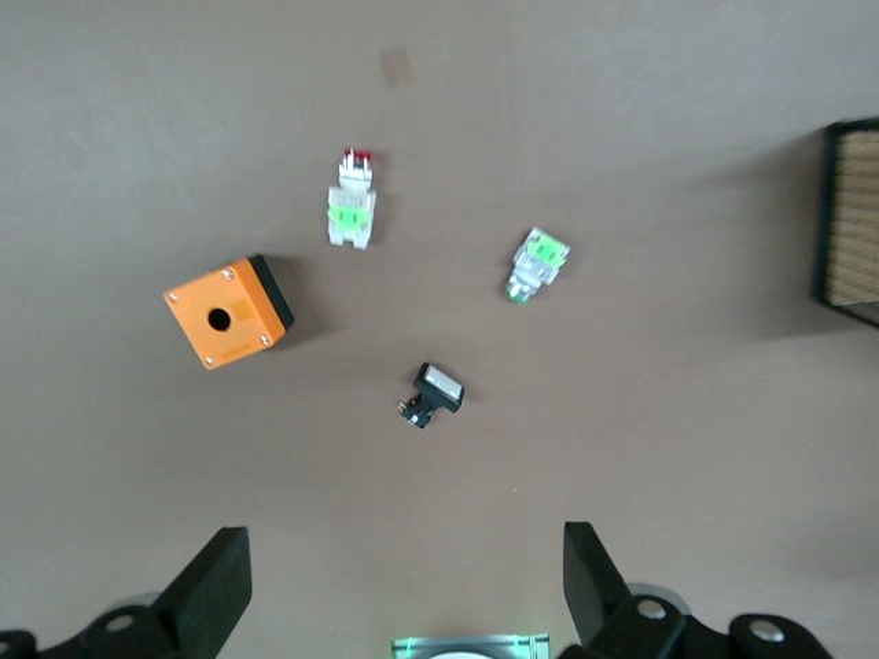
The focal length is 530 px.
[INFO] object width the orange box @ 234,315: 90mm
